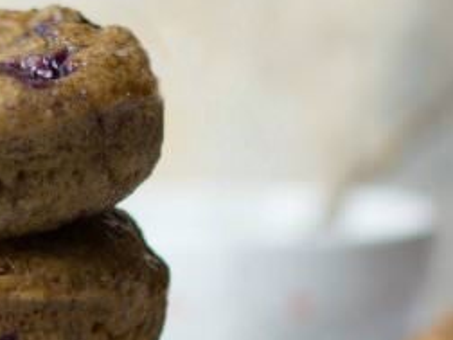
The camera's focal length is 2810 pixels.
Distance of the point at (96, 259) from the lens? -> 20 inches
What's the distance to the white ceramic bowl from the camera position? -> 31 inches
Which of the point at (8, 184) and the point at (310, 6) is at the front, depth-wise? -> the point at (8, 184)
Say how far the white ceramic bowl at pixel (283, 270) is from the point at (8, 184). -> 13 inches
